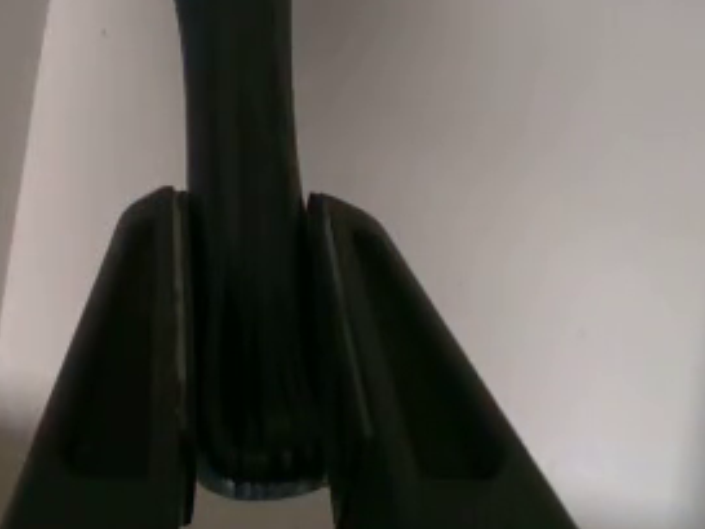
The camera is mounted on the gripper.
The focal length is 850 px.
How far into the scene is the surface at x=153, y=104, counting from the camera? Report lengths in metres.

About 0.382 metres.

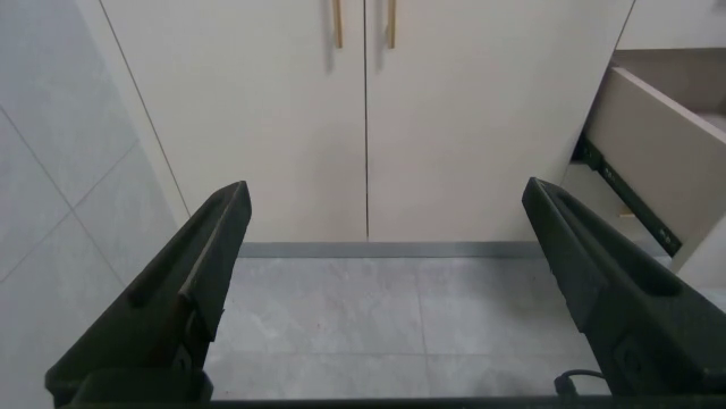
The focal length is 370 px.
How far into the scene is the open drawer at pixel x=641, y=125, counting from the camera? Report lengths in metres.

About 0.562 metres.

